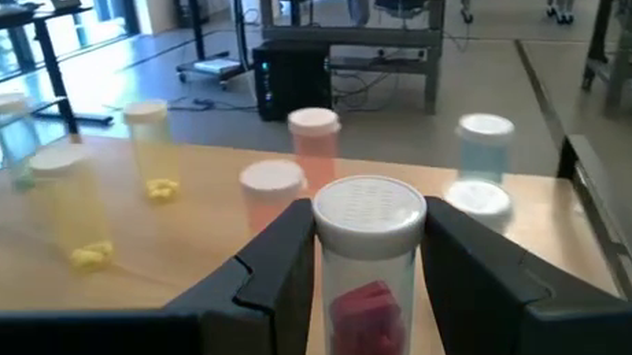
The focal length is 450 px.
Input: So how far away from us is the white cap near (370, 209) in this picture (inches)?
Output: about 4.0 in
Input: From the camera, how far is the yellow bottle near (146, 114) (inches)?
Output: about 10.2 in
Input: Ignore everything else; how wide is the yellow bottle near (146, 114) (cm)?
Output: about 2.2 cm
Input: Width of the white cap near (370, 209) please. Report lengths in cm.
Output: about 2.4 cm
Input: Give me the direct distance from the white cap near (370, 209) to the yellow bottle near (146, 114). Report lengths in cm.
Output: about 19.9 cm
